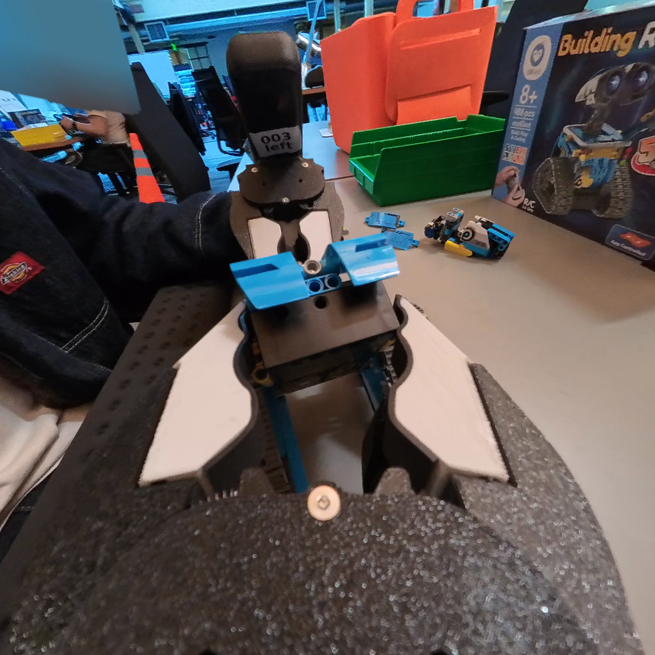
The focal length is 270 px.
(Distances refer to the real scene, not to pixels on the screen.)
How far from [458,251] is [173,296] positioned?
1.265 feet

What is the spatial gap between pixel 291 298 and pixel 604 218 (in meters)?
0.47

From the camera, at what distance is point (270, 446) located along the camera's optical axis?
0.679ft

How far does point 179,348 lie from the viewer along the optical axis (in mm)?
274

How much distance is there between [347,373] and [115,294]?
37.5 cm

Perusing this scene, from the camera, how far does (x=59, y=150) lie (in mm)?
2484

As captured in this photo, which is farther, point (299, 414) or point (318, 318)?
point (299, 414)

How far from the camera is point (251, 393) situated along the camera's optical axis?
0.261 ft

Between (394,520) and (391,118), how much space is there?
78.4 centimetres

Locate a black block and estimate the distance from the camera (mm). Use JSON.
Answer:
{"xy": [319, 333], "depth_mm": 107}

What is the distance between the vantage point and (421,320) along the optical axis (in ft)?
0.37

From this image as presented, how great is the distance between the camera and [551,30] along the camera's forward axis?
345 millimetres

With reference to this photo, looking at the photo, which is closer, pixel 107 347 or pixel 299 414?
pixel 299 414

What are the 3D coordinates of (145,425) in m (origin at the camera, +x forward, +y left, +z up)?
(0.070, 0.047, -0.025)

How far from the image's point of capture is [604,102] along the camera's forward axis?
0.32 metres

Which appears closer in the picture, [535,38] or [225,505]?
[225,505]

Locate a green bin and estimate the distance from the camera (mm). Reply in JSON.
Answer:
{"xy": [425, 159], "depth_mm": 491}

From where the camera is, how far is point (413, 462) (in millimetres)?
68

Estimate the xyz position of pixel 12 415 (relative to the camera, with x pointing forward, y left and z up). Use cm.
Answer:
(24.6, 28.2, -7.8)
